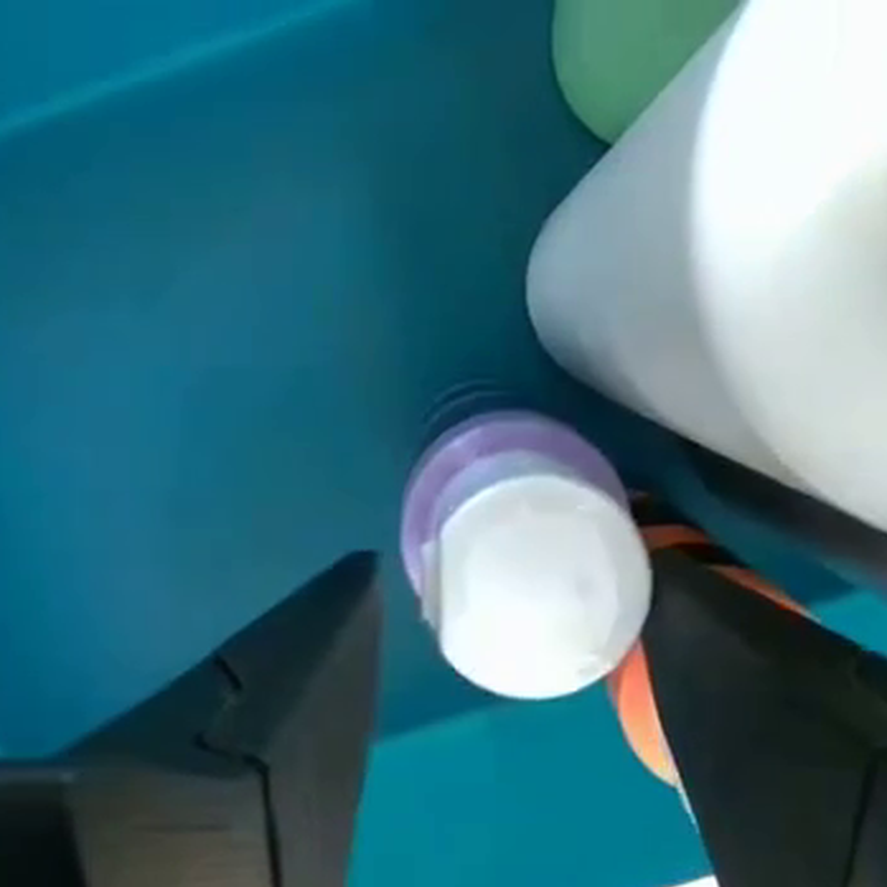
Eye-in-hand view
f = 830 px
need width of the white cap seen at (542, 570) 2.5 centimeters
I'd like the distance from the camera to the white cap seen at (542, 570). 9.3 centimeters
